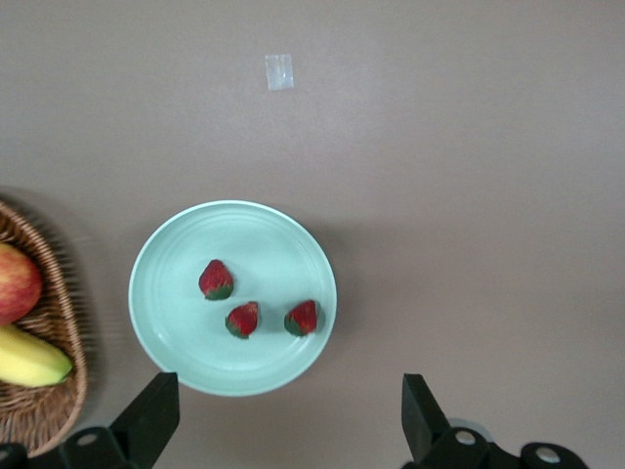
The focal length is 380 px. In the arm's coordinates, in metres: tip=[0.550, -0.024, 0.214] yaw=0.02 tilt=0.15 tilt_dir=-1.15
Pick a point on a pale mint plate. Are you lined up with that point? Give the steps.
Pale mint plate: at (278, 266)
Spot straight below the gripper: (292, 252)
Error right in the image ~ -0.014 m
Error up in the image ~ -0.015 m
Image right, in the arm's axes = (cos(yaw), sin(yaw)) = (cos(0.02), sin(0.02)) = (1.000, 0.020)
Image up, in the arm's axes = (-sin(yaw), cos(yaw)) = (-0.020, 1.000)
Move = error right * image right + error up * image up = -0.014 * (1.000, 0.020) + (-0.015) * (-0.020, 1.000) = (-0.014, -0.015) m
Goal = tip + move = (0.550, -0.024) + (-0.014, -0.015) = (0.536, -0.039) m
Distance to move = sqrt((-0.014)**2 + (-0.015)**2) = 0.021 m
Lined up (within 0.02 m)? 0.021 >= 0.02, so no
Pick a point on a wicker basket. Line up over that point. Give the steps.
Wicker basket: at (37, 415)
Spot straight below the gripper: (292, 252)
Error right in the image ~ -0.263 m
Error up in the image ~ -0.159 m
Image right, in the arm's axes = (cos(yaw), sin(yaw)) = (cos(0.02), sin(0.02)) = (1.000, 0.020)
Image up, in the arm's axes = (-sin(yaw), cos(yaw)) = (-0.020, 1.000)
Move = error right * image right + error up * image up = -0.263 * (1.000, 0.020) + (-0.159) * (-0.020, 1.000) = (-0.260, -0.164) m
Goal = tip + move = (0.550, -0.024) + (-0.260, -0.164) = (0.290, -0.188) m
Distance to move = sqrt((-0.260)**2 + (-0.164)**2) = 0.307 m
Already lined up (within 0.02 m)? 0.307 >= 0.02, so no
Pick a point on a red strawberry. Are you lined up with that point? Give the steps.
Red strawberry: at (216, 278)
Spot straight below the gripper: (292, 252)
Error right in the image ~ -0.071 m
Error up in the image ~ -0.018 m
Image right, in the arm's axes = (cos(yaw), sin(yaw)) = (cos(0.02), sin(0.02)) = (1.000, 0.020)
Image up, in the arm's axes = (-sin(yaw), cos(yaw)) = (-0.020, 1.000)
Move = error right * image right + error up * image up = -0.071 * (1.000, 0.020) + (-0.018) * (-0.020, 1.000) = (-0.071, -0.019) m
Goal = tip + move = (0.550, -0.024) + (-0.071, -0.019) = (0.479, -0.043) m
Distance to move = sqrt((-0.071)**2 + (-0.019)**2) = 0.073 m
Lined up (within 0.02 m)? 0.073 >= 0.02, so no
